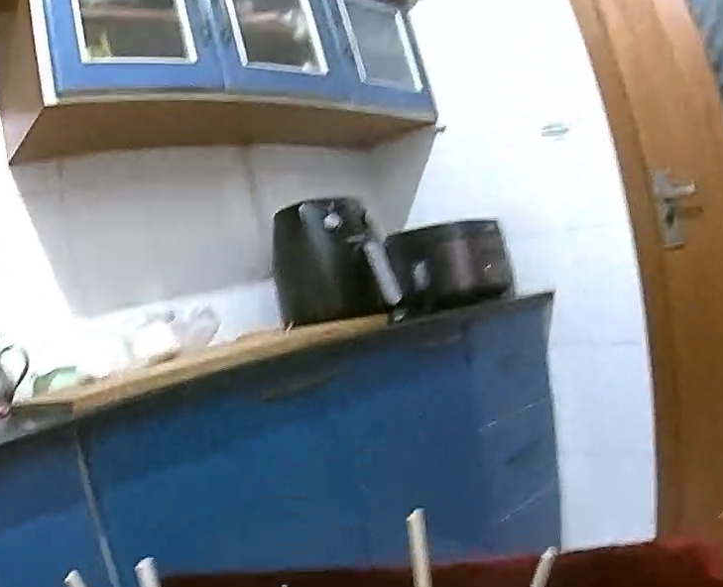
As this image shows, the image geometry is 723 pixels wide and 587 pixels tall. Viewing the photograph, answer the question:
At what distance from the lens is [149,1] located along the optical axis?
1110 millimetres

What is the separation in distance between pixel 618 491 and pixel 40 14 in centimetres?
171.8

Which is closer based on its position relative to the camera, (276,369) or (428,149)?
(276,369)

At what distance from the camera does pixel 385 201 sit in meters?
1.90

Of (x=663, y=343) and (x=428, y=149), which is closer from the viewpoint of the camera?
(x=663, y=343)

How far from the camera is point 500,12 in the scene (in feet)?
5.04

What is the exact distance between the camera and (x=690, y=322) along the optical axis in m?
1.31

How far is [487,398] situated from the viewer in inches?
53.01

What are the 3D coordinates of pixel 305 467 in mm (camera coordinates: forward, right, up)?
(951, -89, -280)

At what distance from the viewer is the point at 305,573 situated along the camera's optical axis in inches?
21.34

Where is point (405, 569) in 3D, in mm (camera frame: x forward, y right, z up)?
(523, 45, -253)

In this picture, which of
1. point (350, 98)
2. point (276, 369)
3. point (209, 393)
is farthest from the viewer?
point (350, 98)

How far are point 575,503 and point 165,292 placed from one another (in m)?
1.22

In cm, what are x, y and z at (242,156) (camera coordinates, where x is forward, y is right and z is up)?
(158.0, -30.0, 37.6)

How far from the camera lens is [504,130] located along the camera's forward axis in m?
1.60

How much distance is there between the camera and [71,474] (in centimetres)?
68.1

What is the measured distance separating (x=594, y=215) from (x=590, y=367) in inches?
15.34

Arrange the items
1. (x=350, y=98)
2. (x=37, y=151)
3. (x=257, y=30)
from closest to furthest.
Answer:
(x=37, y=151) < (x=257, y=30) < (x=350, y=98)

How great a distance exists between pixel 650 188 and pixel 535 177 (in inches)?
12.44

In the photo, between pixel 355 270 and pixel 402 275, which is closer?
pixel 355 270

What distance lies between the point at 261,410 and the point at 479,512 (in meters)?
0.65

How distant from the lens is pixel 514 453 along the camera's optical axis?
4.650ft

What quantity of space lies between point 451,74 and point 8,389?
139.1 centimetres
